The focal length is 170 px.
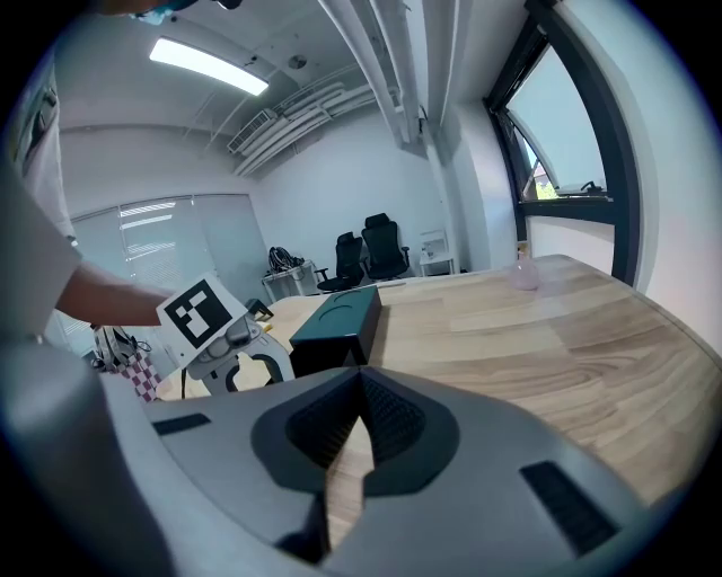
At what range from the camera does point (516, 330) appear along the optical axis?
238 millimetres

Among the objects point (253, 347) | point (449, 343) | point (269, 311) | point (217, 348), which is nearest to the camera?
point (217, 348)

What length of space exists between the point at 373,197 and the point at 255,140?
2.067 metres

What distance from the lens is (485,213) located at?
109.2cm

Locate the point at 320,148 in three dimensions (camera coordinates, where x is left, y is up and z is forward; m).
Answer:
(0.653, 2.194, 2.262)

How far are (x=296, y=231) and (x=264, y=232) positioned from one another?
749 millimetres

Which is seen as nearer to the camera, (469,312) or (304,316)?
(469,312)

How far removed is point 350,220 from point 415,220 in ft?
3.242

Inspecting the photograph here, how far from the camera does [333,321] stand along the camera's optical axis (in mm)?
346

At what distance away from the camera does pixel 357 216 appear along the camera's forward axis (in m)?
2.503

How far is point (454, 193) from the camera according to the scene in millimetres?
1839

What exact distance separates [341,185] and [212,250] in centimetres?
224.8

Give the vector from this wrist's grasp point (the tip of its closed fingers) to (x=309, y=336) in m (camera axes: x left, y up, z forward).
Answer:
(0.093, -0.047, 0.206)

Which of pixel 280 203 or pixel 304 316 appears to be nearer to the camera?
pixel 304 316

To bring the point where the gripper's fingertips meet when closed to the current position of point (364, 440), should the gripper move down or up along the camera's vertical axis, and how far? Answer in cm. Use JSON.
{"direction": "down", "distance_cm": 13.9}

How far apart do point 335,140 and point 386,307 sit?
113.81 inches

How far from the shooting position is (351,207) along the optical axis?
2477 mm

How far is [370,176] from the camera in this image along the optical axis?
223.7 cm

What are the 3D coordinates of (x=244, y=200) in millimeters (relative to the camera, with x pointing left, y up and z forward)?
(2190, 1584, 2615)

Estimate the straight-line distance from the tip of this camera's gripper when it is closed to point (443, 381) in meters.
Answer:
0.185

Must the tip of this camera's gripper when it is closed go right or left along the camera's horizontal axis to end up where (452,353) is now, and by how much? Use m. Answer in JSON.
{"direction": "right", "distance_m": 0.160}

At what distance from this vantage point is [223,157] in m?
2.133

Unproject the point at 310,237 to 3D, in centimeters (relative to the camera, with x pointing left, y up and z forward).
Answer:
(88.4, 82.8, 283.2)

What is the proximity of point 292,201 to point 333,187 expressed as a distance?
805 mm

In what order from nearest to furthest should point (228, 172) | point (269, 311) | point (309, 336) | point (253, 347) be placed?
point (253, 347) → point (309, 336) → point (269, 311) → point (228, 172)

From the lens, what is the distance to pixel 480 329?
28.1cm

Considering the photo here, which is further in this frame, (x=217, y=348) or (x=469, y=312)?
(x=469, y=312)
